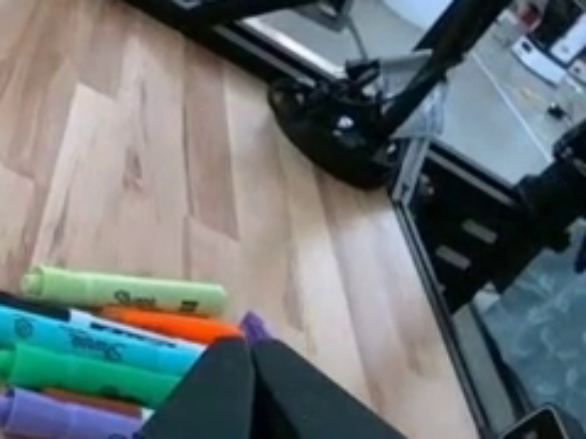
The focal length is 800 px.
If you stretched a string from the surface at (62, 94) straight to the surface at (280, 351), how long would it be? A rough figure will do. 19 inches
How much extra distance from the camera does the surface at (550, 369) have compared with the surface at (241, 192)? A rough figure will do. 93 inches
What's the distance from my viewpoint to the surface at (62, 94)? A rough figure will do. 21 inches
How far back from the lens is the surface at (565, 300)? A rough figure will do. 118 inches
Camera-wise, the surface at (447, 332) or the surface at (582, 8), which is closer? the surface at (447, 332)
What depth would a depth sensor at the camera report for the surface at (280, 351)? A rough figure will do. 4 inches
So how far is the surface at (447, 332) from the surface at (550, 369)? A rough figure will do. 98 inches
